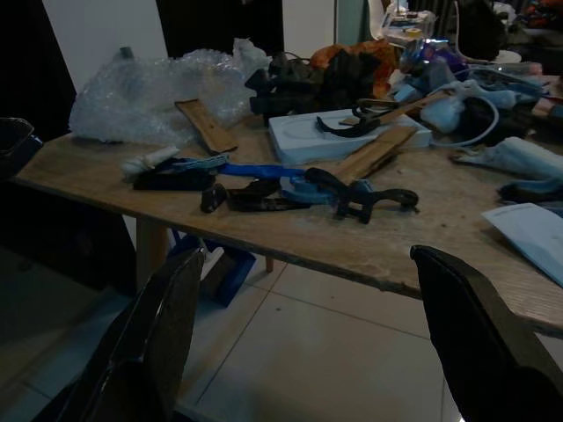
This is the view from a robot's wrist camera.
The 3D distance between pixel <281, 118> and pixel <108, 96> comes to 226 millimetres.
Depth-wise, of pixel <108, 96> and pixel <454, 174>, the nearer is pixel <454, 174>.
Pixel <225, 155> appears at a camera distance of 399 millimetres.
Between pixel <116, 140> and pixel <540, 276>, the one that comes first in depth is pixel <540, 276>.
The depth of pixel <281, 118> exceeds that of pixel <289, 204> by 156 millimetres.
The actual distance between pixel <116, 140> and pixel <454, 174> is close to 423 millimetres.
